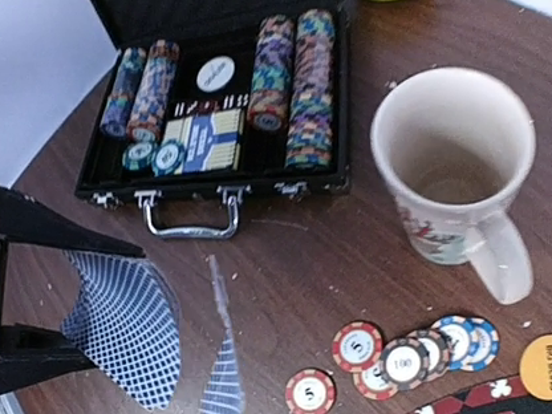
Q1. quick q: the spot at (397,59) farther from cam than the spot at (151,40)? Answer yes or no.
A1. no

Q2. When you look at this photo, can you tell me which of the two, the spot at (105,84) or the spot at (122,409), is positioned farther away from the camera that took it? Tell me briefly.
A2. The spot at (105,84), I'd say.

Q3. depth from camera for the spot at (259,313)
Tell me briefly.
A3. That's 377 millimetres.

